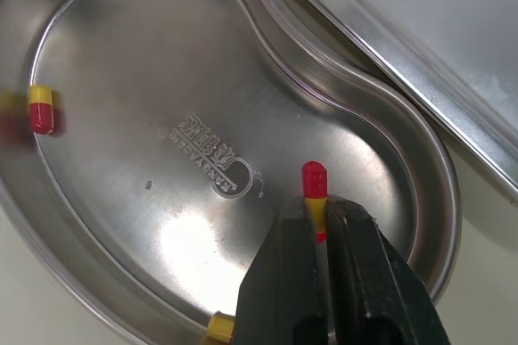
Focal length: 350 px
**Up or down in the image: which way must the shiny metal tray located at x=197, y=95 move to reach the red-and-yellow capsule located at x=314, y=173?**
Down.

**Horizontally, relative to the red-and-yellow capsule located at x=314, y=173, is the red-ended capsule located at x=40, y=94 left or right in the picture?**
Left.

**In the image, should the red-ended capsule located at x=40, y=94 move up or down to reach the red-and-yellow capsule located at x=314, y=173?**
Down.

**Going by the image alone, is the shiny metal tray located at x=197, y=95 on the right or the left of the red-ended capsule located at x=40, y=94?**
Right.

